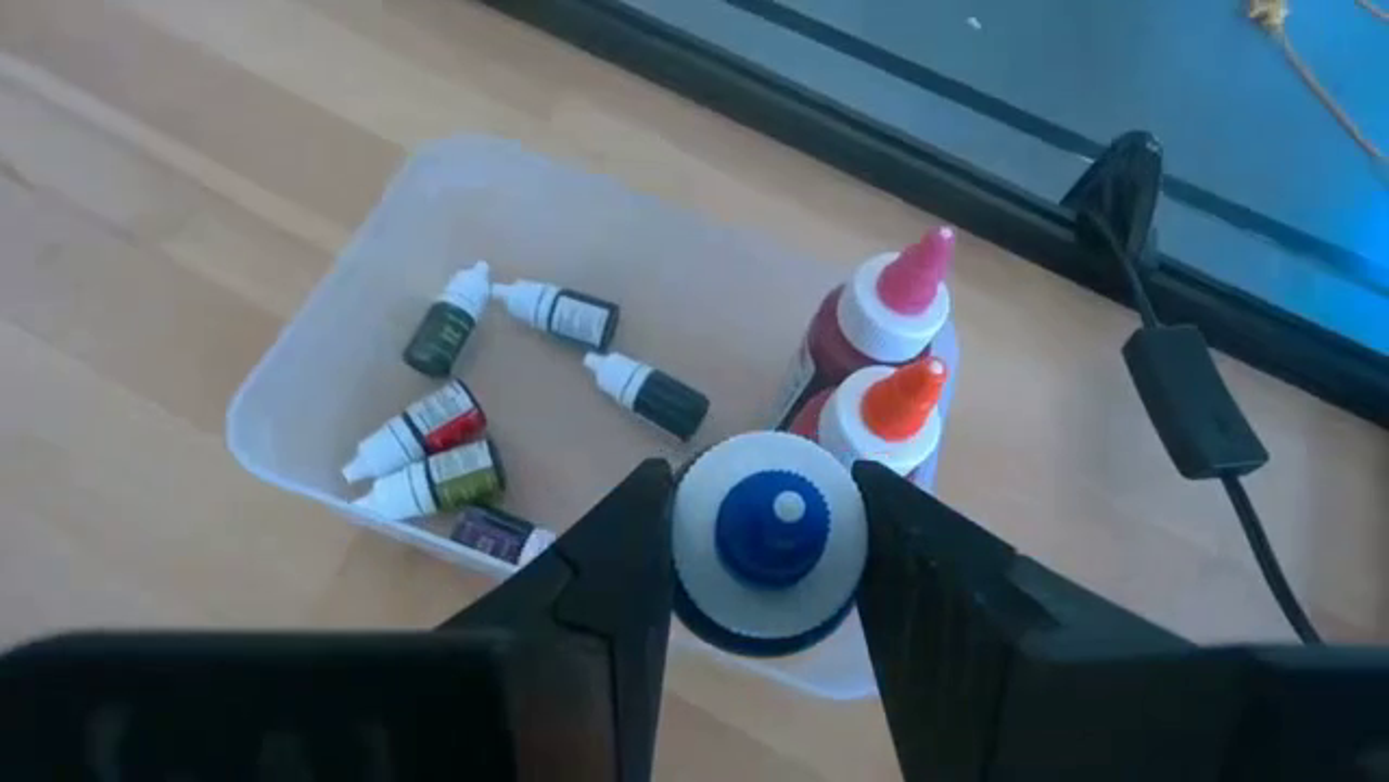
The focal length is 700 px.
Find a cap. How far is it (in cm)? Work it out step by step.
Position in the image: (895, 409)
Endpoints: (871, 431), (940, 362)
Size in pixels = sqrt((940 - 871)**2 + (431 - 362)**2) = 98 px
Physical size ~ 2.5 cm
Distance = focal length * physical size / size in pixels = 700 * 2.5 / 98 = 17.9 cm
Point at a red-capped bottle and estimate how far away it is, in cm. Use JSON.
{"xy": [880, 316], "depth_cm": 18.9}
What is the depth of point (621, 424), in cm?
26.4
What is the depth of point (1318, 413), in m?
0.308
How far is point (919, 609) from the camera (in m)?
0.075
